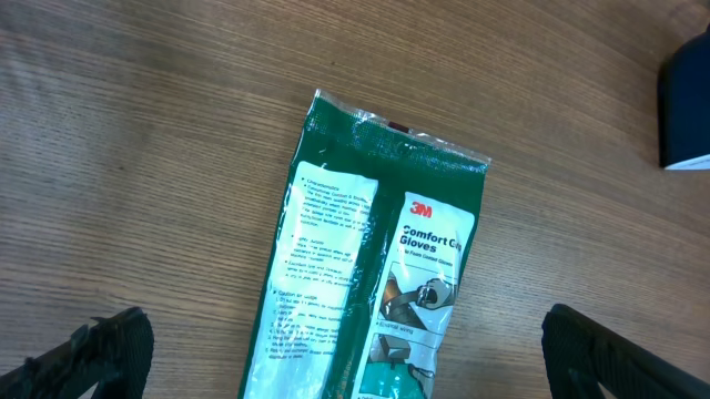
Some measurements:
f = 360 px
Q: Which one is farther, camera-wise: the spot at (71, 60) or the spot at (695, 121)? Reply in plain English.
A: The spot at (695, 121) is more distant.
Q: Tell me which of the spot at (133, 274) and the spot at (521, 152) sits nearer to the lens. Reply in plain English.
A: The spot at (133, 274) is the nearer one.
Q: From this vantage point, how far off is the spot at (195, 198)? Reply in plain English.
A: 209 millimetres, roughly.
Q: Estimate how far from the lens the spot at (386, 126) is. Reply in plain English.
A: 238 millimetres or so.
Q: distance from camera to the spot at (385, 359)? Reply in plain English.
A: Somewhere near 229 millimetres.
